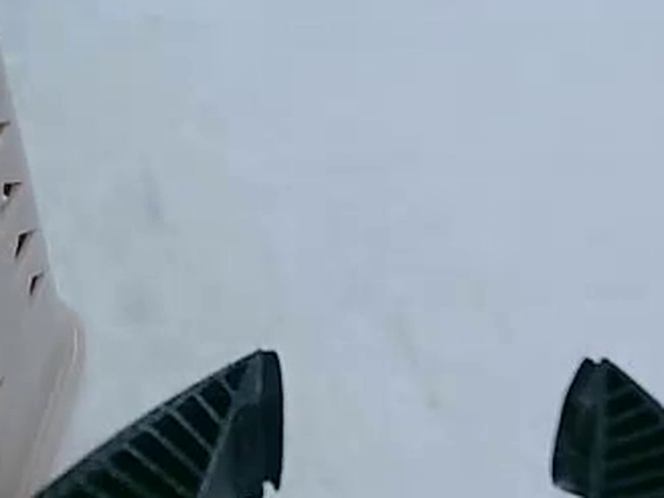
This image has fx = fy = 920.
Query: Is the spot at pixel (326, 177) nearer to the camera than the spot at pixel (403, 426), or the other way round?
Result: The spot at pixel (403, 426).
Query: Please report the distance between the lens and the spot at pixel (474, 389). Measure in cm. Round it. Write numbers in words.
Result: Twenty-four centimetres.
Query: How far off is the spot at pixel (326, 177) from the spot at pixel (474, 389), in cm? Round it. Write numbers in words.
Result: Eight centimetres.
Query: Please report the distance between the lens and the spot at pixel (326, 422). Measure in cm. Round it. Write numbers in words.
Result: Twenty-three centimetres.
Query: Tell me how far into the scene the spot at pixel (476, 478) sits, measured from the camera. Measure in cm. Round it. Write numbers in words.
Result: Twenty-three centimetres.
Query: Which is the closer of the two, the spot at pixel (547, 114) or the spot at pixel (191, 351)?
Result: The spot at pixel (191, 351).
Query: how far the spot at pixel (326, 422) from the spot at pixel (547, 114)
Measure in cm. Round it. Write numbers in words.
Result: Thirteen centimetres.
